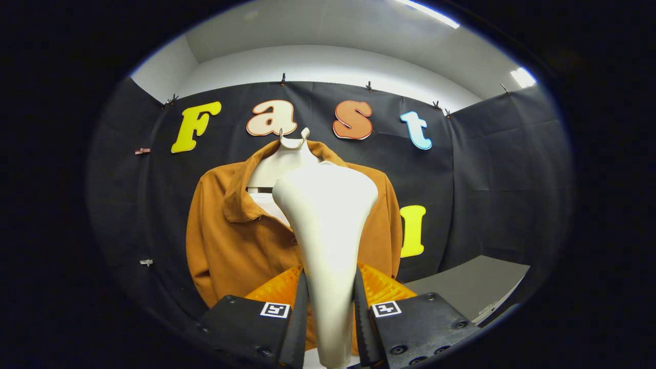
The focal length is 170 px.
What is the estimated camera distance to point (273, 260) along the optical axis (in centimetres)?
22.3

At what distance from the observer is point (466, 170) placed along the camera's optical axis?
2.615 feet

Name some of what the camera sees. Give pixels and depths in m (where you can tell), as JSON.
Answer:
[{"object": "white garment steamer", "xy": [328, 225]}, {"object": "brown collared shirt", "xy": [231, 240], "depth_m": 0.227}, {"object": "white hanger", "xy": [293, 142]}]

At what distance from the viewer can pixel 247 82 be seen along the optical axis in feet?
2.238

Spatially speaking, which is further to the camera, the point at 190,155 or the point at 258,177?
the point at 190,155

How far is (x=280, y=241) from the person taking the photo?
0.763 feet

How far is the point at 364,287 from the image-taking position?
0.092 meters

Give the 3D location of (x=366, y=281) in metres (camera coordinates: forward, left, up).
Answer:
(0.101, -0.025, -0.073)

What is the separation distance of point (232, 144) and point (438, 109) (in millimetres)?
1305

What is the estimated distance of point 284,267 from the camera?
0.220 meters

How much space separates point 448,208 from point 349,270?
99.2 centimetres

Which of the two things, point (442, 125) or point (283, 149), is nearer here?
point (283, 149)

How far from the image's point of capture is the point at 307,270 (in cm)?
10.7

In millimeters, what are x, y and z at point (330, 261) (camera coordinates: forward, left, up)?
(104, 1, -54)

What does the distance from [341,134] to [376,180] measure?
500 mm

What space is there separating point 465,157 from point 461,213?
0.417 m

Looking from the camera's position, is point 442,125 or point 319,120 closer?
point 319,120

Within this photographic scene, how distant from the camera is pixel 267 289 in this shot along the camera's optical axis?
0.086 meters
